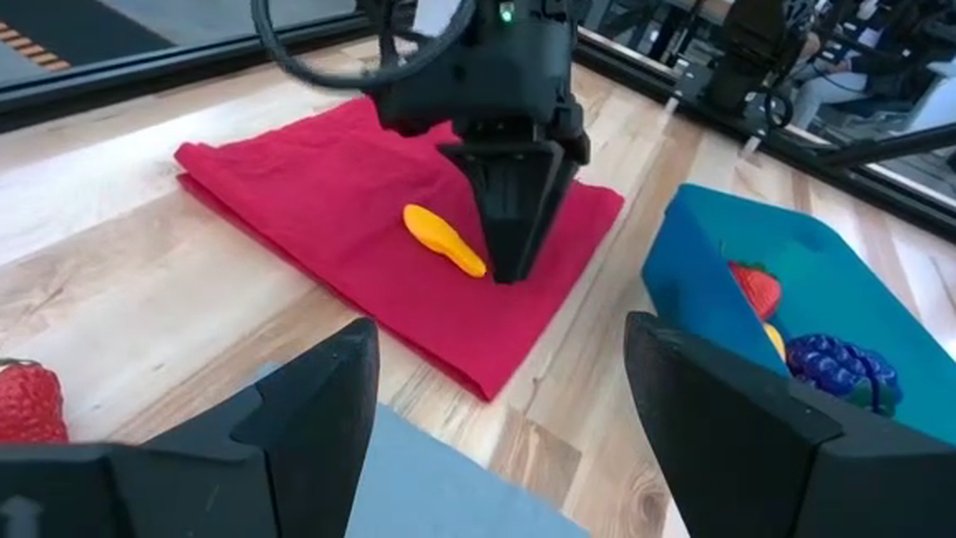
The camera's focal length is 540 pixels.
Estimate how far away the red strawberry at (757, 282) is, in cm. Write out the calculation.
True size ≈ 3.4 cm
Endpoints: (747, 264), (774, 309)
Size in pixels = √((774 - 747)² + (309 - 264)²) = 52 px
Depth = focal length × true size / size in pixels = 540 × 3.4 / 52 = 35.3 cm
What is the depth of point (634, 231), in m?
0.433
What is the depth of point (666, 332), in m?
0.093
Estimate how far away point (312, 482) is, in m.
0.071
